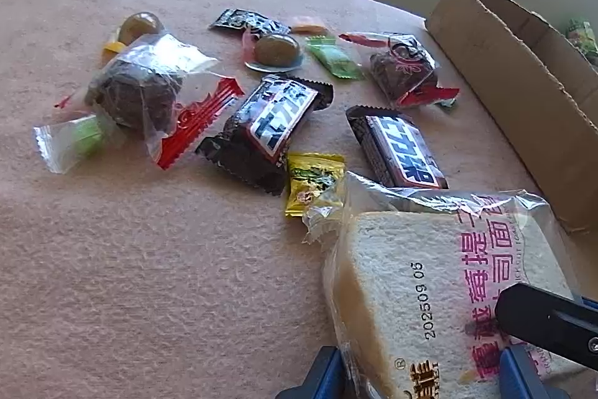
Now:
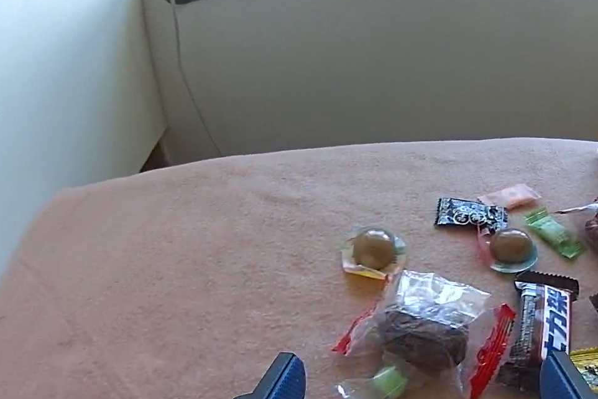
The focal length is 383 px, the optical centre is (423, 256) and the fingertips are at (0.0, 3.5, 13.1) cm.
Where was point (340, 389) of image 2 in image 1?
[38, 131]
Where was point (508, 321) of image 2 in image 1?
[230, 95]
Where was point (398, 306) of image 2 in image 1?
[120, 56]
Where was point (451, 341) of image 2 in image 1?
[151, 90]
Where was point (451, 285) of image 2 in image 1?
[180, 45]
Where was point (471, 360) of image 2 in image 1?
[172, 121]
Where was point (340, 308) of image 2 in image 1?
[84, 78]
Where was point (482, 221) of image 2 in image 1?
[256, 28]
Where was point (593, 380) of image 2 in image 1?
[312, 177]
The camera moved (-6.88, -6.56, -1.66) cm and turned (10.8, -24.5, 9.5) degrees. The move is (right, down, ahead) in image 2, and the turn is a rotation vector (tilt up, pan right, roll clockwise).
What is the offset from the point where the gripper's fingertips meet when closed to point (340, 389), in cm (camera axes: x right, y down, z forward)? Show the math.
In image 1: (38, 131)
Lens distortion: too large to triangulate
Estimated depth ≈ 16.4 cm
Right of the camera ≈ -3.8 cm
Down from the camera ≈ 6.0 cm
Offset = (right, down, depth) - fingertips = (-3.8, 6.0, 16.4) - (0.0, 3.5, 13.1) = (-3.8, 2.5, 3.3) cm
Would closing now pinch that exact spot? no
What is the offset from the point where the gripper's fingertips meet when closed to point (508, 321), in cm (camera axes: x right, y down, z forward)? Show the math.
In image 1: (230, 95)
Lens distortion: too large to triangulate
Estimated depth ≈ 19.7 cm
Right of the camera = (x - centre x) × depth / focal length = (508 - 423) × 19.7 / 383 = 4.4 cm
Down from the camera = (y - centre y) × depth / focal length = (321 - 256) × 19.7 / 383 = 3.3 cm
Offset = (right, down, depth) - fingertips = (4.4, 3.3, 19.7) - (0.0, 3.5, 13.1) = (4.4, -0.2, 6.6) cm
Would closing now pinch that exact spot? no
